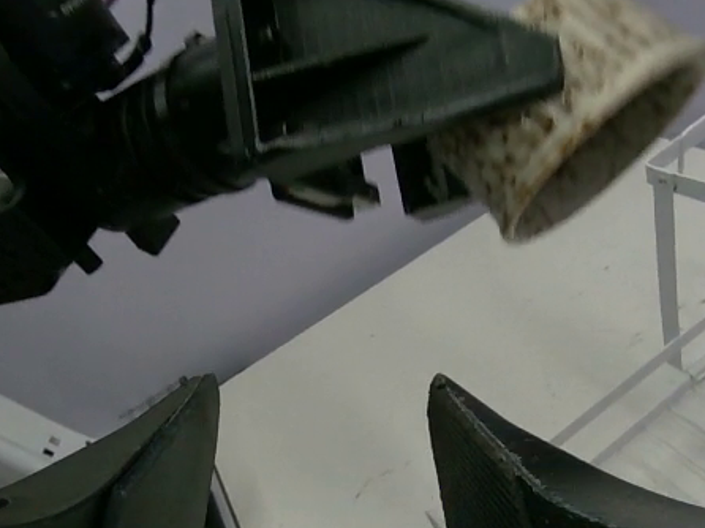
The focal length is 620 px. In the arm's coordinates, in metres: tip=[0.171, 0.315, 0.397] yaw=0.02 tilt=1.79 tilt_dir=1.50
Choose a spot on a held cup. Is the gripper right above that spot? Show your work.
Held cup: pixel (582, 90)
Where the gripper would land: below the image
Error right in the image ≈ 0.080 m
Error up in the image ≈ 0.040 m
Image right, in the arm's axes = (cos(yaw), sin(yaw)) = (cos(0.02), sin(0.02)) = (1.000, 0.020)
Image up, in the arm's axes = (-sin(yaw), cos(yaw)) = (-0.020, 1.000)
Move = error right × image right + error up × image up = 0.080 × (1.000, 0.020) + 0.040 × (-0.020, 1.000) = (0.079, 0.042) m
New position = tip + move = (0.171, 0.315) + (0.079, 0.042) = (0.250, 0.357) m
Distance to move = √(0.079² + 0.042²) = 0.089 m
Lined up (within 0.02 m)? 0.089 ≥ 0.02, so no
